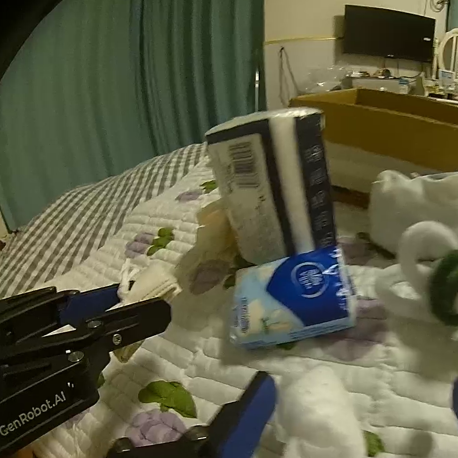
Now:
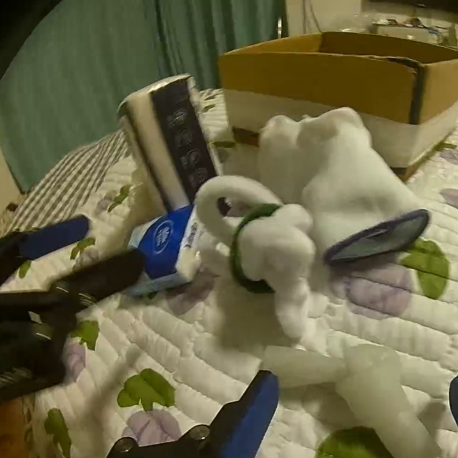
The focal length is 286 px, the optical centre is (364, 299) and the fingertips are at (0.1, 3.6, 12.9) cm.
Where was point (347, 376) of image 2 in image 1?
out of view
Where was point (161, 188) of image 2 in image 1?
[290, 228]
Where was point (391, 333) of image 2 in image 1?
out of view
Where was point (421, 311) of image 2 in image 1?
out of view
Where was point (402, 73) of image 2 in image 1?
out of view
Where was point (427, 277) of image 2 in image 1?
out of view
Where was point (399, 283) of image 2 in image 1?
out of view
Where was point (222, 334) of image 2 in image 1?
[418, 369]
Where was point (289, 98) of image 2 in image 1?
[380, 154]
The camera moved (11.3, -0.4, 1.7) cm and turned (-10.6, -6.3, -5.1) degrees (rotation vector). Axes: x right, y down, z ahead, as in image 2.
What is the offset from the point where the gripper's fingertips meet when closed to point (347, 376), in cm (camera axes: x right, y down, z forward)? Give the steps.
Same point in image 1: out of view, so can't triangulate
Depth by eye ≈ 11.2 cm
Right of the camera = (x - centre x) * depth / focal length = (347 - 364) * 11.2 / 286 = -0.7 cm
Down from the camera = (y - centre y) * depth / focal length = (376 - 299) * 11.2 / 286 = 3.0 cm
Offset = (right, down, depth) - fingertips = (-0.7, 3.0, 11.2) - (0.1, 3.6, 12.9) = (-0.8, -0.6, -1.7) cm
Is that point where the fingertips would close? yes
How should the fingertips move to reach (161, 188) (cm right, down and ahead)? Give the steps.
Same point in image 1: (290, 228)
Lens distortion: too large to triangulate
Depth by eye ≈ 14.5 cm
Right of the camera ≈ -13.6 cm
Down from the camera ≈ -7.5 cm
Offset = (right, down, depth) - fingertips = (-13.6, -7.5, 14.5) - (0.1, 3.6, 12.9) = (-13.7, -11.1, 1.6) cm
Is that point where the fingertips would close? no
